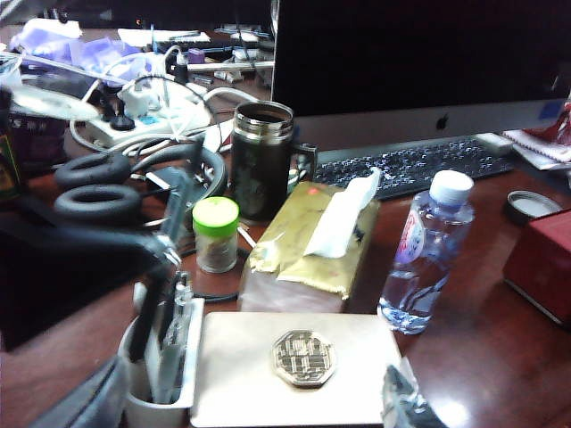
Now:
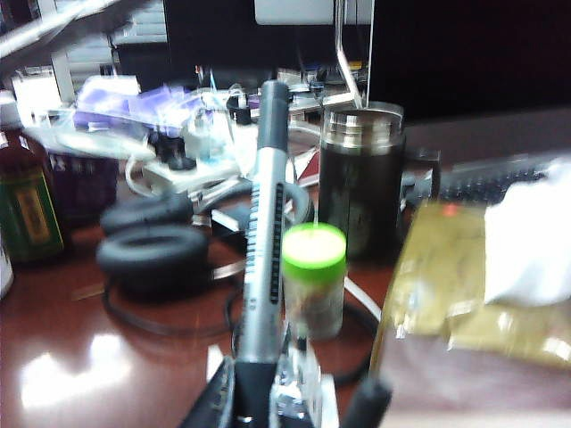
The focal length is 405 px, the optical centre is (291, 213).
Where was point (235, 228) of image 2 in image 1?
[166, 187]
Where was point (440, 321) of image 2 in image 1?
[275, 265]
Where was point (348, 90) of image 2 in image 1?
hidden
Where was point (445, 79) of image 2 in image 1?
[333, 84]
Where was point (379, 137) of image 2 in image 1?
[273, 132]
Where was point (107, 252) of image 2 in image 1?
[62, 204]
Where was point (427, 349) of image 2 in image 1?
[268, 281]
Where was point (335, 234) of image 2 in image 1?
[233, 204]
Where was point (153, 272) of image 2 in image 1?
[99, 220]
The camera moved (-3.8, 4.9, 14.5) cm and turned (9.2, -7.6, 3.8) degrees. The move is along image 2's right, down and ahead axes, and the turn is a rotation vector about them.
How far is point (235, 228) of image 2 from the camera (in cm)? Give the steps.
Same point in image 1: (166, 187)
Lens distortion: small
With the camera's turn undone = (166, 187) rotated by (-9.2, 7.6, -3.8) degrees = (223, 258)
Disparity in y = 258 - 228 = 30 px
Pixels from centre = 258 - 213 = 45 px
Depth = (focal length × move down - pixels from centre × move ahead) / disparity = (405 × 4.9 - 45 × 14.5) / 30 = (1984.5 - 652.5) / 30 = 1332 / 30 = 44.4 cm
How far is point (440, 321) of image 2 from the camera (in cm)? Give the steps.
Same point in image 1: (275, 265)
Lens distortion: small
With the camera's turn undone = (275, 265) rotated by (-9.2, 7.6, -3.8) degrees = (335, 333)
Disparity in x = 335 - 440 = -105 px
Pixels from centre = 335 - 291 = 44 px
Depth = (focal length × move right - pixels from centre × move ahead) / disparity = (405 × (-3.8) - 44 × 14.5) / (-105) = (-1539 - 638) / (-105) = -2177 / (-105) = 20.7 cm
